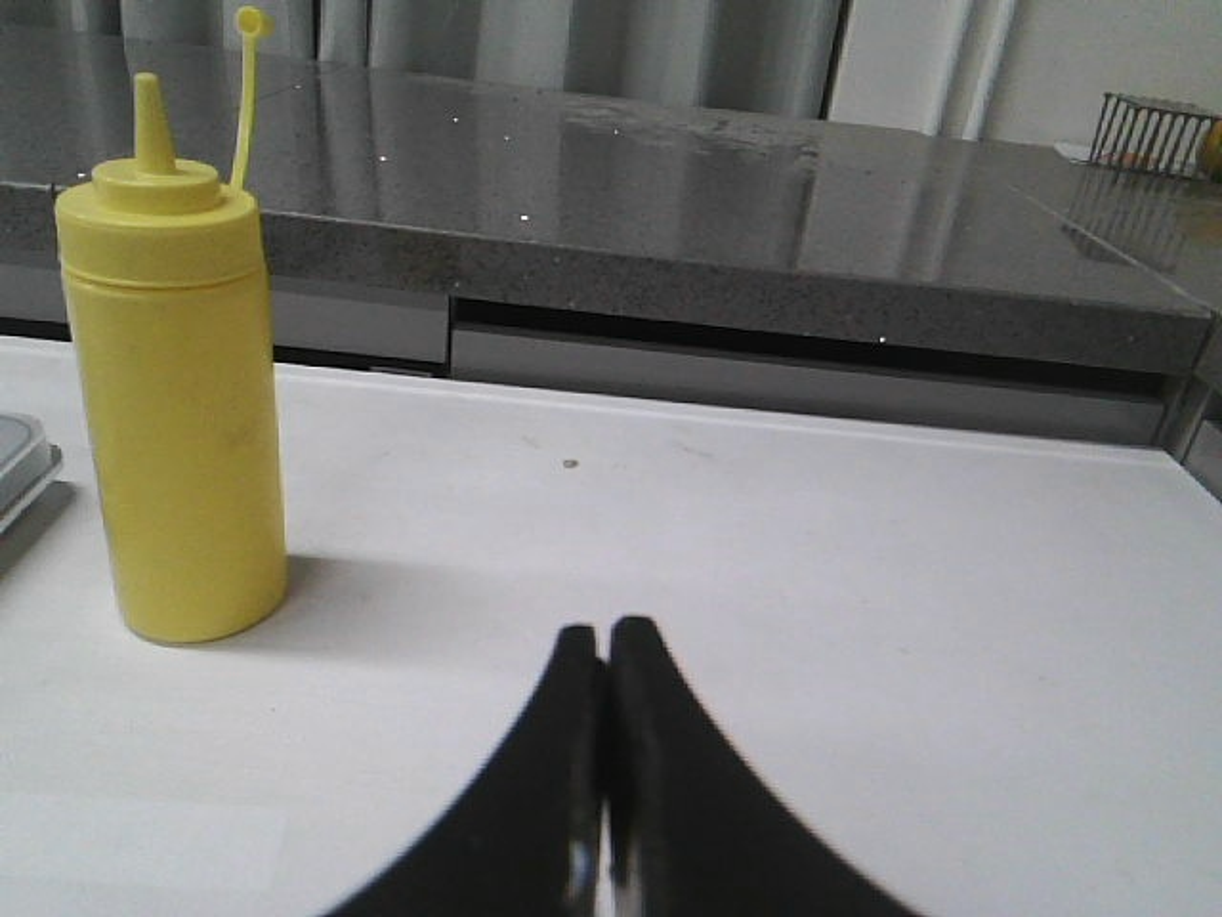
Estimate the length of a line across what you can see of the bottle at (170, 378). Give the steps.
Real span ≈ 18.8 cm
Edges: (162, 106), (178, 643)
Span in the image = √((178 − 162)² + (643 − 106)²) = 537 px
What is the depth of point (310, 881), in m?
0.28
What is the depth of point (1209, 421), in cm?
57.1
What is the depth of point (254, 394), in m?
0.33
